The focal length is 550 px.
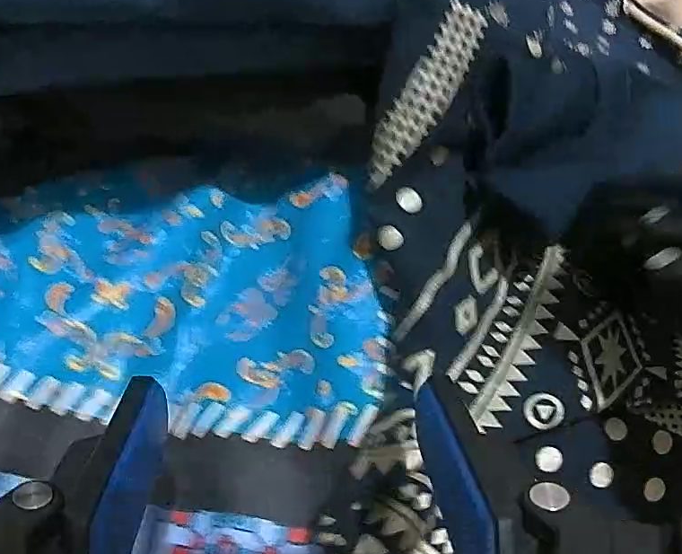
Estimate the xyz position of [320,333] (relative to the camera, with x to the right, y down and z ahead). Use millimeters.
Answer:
(-7, 21, 201)

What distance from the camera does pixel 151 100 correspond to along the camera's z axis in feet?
0.634

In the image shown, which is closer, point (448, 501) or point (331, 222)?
point (448, 501)

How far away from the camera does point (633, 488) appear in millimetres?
147

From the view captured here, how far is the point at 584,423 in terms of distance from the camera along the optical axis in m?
0.157

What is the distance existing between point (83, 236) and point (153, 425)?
136mm

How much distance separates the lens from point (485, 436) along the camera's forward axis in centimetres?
9.4

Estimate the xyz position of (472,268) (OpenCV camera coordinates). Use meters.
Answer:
(0.046, -0.003, 0.188)

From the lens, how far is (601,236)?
162 millimetres

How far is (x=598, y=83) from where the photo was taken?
20.5 centimetres

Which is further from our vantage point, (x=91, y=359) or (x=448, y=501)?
(x=91, y=359)

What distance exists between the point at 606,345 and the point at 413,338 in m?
0.069

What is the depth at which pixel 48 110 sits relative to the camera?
0.189 m

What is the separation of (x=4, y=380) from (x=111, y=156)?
0.108 meters

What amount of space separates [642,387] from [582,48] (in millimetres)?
150

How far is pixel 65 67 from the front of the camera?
6.21 inches

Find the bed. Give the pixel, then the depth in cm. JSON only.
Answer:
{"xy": [148, 292], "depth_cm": 20.7}

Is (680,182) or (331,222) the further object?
(331,222)
